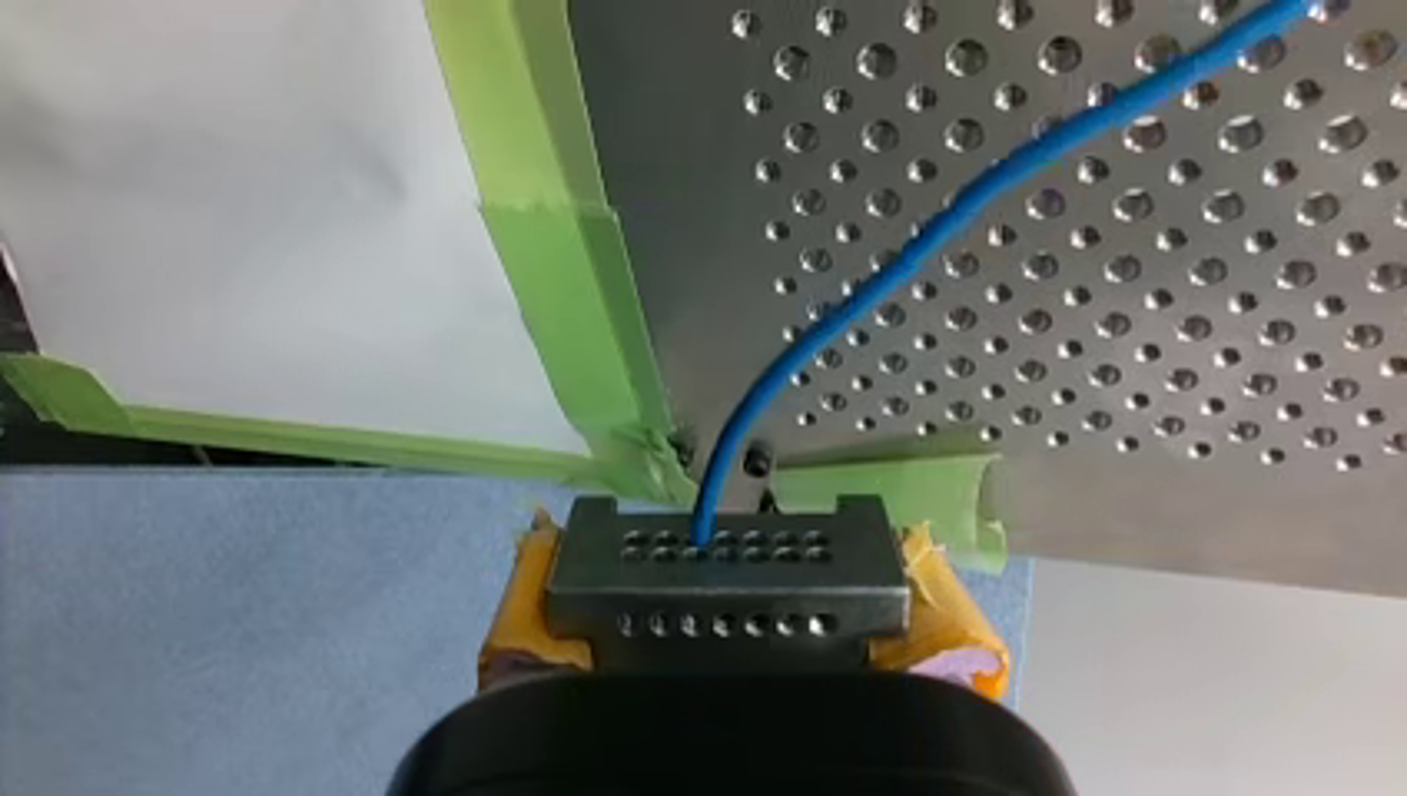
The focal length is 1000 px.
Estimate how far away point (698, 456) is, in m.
0.377
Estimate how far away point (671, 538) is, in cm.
12.0
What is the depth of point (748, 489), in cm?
37.8
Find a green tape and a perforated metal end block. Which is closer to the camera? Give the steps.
Green tape: at (930, 489), depth: about 35.1 cm
Perforated metal end block: at (768, 601), depth: about 11.1 cm
Compare the depths: 11.1 < 35.1
Answer: perforated metal end block
